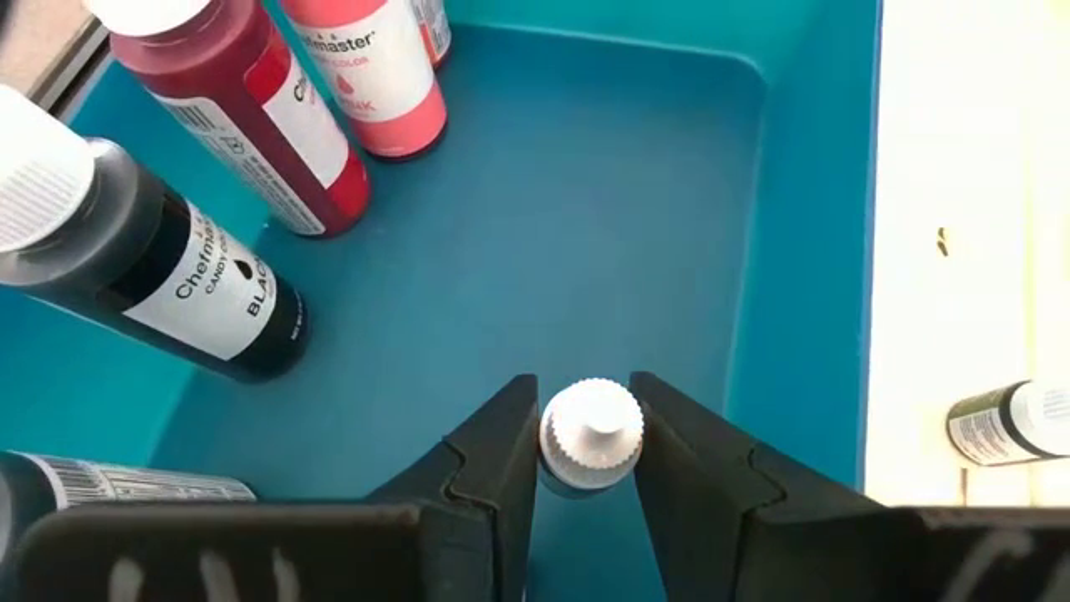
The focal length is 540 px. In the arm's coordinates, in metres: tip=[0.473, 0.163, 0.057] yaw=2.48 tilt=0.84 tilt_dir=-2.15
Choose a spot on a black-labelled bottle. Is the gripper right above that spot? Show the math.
Black-labelled bottle: pixel (159, 251)
Spot straight below the gripper: (588, 401)
Gap right in the image ~ -0.090 m
Gap up in the image ~ 0.030 m
Image right, in the arm's axes = (cos(yaw), sin(yaw)) = (cos(2.48), sin(2.48)) = (-0.789, 0.614)
Image up, in the arm's axes = (-sin(yaw), cos(yaw)) = (-0.614, -0.789)
Move = gap right * image right + gap up * image up = -0.090 * (-0.789, 0.614) + 0.030 * (-0.614, -0.789) = (0.053, -0.079) m
New position = tip + move = (0.473, 0.163) + (0.053, -0.079) = (0.526, 0.084) m
Distance to move = sqrt(0.053**2 + (-0.079)**2) = 0.095 m
Lined up (within 0.02 m)? 0.095 >= 0.02, so no
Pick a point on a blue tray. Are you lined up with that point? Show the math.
Blue tray: pixel (602, 219)
Spot straight below the gripper: (588, 401)
Gap right in the image ~ 0.007 m
Gap up in the image ~ 0.079 m
Image right, in the arm's axes = (cos(yaw), sin(yaw)) = (cos(2.48), sin(2.48)) = (-0.789, 0.614)
Image up, in the arm's axes = (-sin(yaw), cos(yaw)) = (-0.614, -0.789)
Move = gap right * image right + gap up * image up = 0.007 * (-0.789, 0.614) + 0.079 * (-0.614, -0.789) = (-0.054, -0.058) m
New position = tip + move = (0.473, 0.163) + (-0.054, -0.058) = (0.419, 0.105) m
Distance to move = sqrt((-0.054)**2 + (-0.058)**2) = 0.079 m
Lined up (within 0.02 m)? 0.079 >= 0.02, so no
